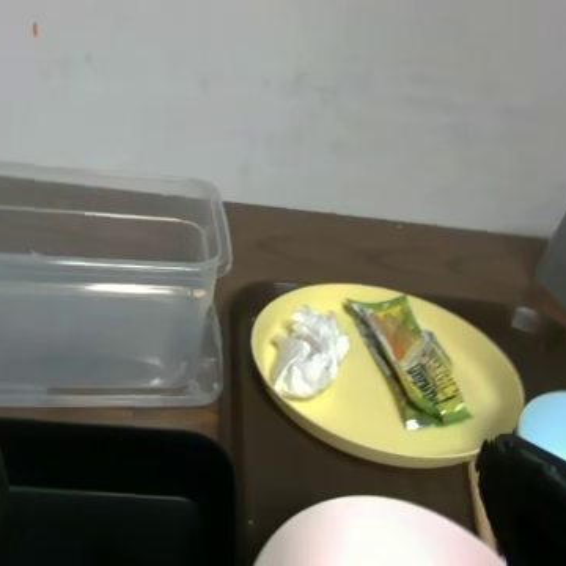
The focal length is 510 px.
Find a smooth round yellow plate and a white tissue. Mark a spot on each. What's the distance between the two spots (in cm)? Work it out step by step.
Smooth round yellow plate: at (349, 415), depth ~ 32.4 cm
White tissue: at (315, 345), depth ~ 35.2 cm
Difference across the image ~ 4.6 cm
Depth difference = 35.2 - 32.4 = 2.8 cm
Total distance = sqrt(difference across the image**2 + depth difference**2) = sqrt(4.6**2 + 2.8**2) = 5.4 cm
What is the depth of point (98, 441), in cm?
25.1
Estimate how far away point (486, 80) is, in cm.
53.9
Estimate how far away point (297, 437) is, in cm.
31.0
